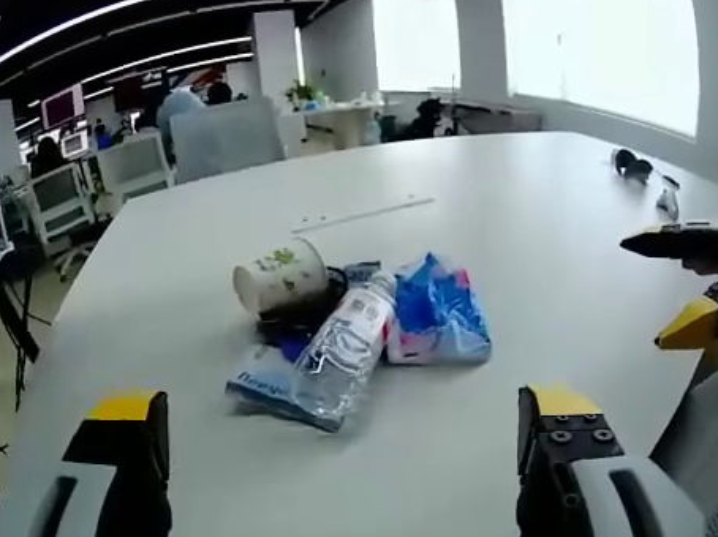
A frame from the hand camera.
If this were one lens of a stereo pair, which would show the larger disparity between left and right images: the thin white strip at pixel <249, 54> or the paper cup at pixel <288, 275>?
the paper cup
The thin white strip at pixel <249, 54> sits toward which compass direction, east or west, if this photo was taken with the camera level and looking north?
west
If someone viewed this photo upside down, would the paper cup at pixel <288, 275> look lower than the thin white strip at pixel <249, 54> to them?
no
